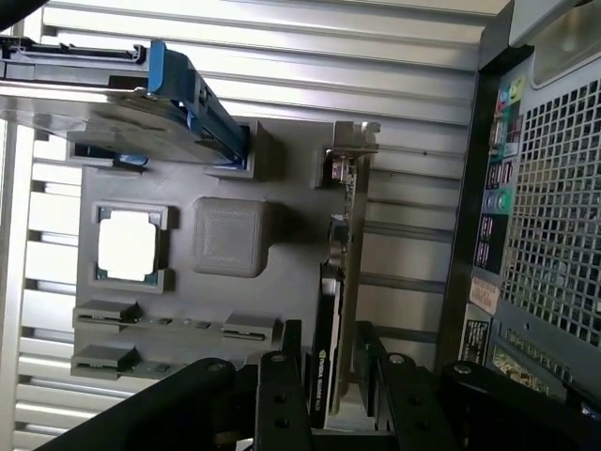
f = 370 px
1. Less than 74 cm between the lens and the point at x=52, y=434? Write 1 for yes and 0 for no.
1
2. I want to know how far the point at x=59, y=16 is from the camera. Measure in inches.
It's about 11.2 in away.
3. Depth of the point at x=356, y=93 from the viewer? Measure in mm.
Depth: 277 mm.
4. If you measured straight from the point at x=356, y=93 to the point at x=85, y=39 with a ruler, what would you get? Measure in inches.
Roughly 8.5 in in a straight line.
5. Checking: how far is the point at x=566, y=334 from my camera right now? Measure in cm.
Somewhere near 15.9 cm.
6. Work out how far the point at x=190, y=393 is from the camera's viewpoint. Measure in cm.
8.9 cm from the camera.
